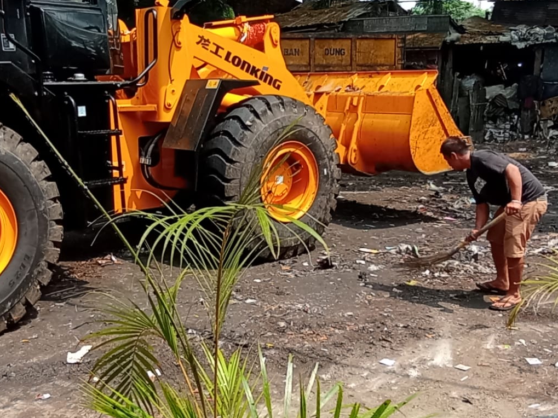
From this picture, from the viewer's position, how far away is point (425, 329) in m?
4.50

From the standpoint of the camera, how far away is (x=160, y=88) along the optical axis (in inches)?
215

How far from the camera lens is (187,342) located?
2115mm

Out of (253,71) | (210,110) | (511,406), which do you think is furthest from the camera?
(253,71)

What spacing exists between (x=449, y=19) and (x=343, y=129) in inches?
454

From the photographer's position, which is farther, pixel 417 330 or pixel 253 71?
pixel 253 71

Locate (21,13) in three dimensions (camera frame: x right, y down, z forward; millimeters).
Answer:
(-1737, -1314, 4490)

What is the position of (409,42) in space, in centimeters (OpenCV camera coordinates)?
(316, -404, 1661)

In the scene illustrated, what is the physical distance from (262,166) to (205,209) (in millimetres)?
209

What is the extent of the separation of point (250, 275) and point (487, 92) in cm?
1387

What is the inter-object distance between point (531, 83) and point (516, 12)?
17.9 ft

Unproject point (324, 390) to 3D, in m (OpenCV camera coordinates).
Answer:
(0.25, 0.99, 3.66)

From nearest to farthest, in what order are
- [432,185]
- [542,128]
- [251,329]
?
1. [251,329]
2. [432,185]
3. [542,128]

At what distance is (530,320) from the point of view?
467 cm

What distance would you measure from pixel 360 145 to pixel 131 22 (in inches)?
181

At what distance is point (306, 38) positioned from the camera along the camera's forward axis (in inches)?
542

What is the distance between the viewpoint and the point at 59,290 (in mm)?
5110

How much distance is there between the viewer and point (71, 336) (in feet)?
14.0

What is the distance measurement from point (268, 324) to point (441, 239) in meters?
2.72

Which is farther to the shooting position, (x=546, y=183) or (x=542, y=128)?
(x=542, y=128)

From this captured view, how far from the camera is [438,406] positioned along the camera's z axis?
137 inches

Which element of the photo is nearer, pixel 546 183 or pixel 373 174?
pixel 373 174

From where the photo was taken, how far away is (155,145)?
550cm
